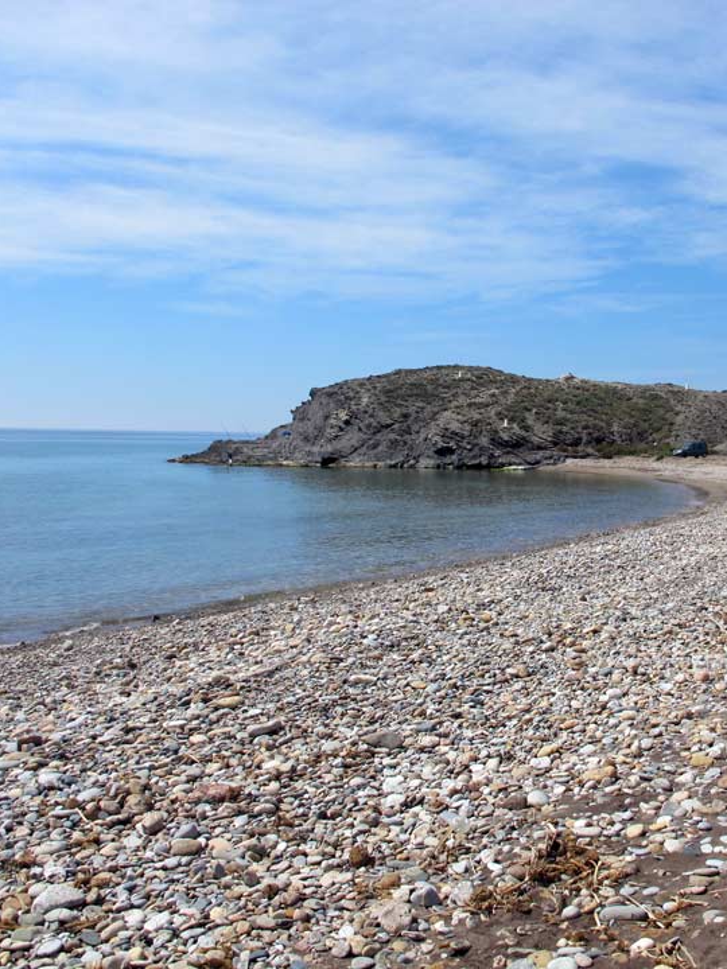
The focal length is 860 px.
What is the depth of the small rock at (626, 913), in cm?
564.1
